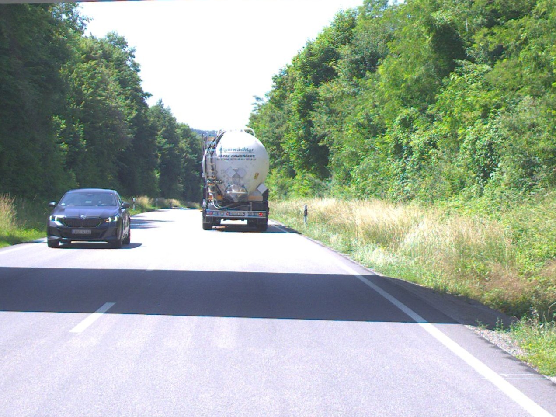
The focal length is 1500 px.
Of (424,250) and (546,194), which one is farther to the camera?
(546,194)

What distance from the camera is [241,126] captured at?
5633 centimetres

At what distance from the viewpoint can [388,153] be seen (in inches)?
2896

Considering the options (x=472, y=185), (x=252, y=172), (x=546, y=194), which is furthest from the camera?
(x=252, y=172)

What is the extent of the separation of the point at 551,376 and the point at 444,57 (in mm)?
50503

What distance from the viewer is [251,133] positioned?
5528cm

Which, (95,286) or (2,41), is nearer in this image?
(95,286)

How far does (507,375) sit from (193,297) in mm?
8965

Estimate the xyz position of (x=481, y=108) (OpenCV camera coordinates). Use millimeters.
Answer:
(7236, -3538, 53224)

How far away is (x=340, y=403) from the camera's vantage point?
10.6 meters

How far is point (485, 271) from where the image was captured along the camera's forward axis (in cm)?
2741

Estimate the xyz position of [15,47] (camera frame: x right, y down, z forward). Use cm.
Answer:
(-1195, -727, 6820)

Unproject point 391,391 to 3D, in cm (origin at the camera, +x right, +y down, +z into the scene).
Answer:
(86, 138, 1133)

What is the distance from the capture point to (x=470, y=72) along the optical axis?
62.2m

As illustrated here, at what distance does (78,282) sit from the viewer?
2388 centimetres

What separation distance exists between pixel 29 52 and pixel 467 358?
60018 millimetres

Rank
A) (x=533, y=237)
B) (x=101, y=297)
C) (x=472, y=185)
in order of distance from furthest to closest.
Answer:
(x=472, y=185)
(x=533, y=237)
(x=101, y=297)

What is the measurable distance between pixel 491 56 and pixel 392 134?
48.6 feet

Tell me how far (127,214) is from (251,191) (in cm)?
1551

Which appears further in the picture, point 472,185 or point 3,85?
point 3,85

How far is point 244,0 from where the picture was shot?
2630 centimetres

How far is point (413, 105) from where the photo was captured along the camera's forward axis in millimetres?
65617

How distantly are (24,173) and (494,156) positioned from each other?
103 feet
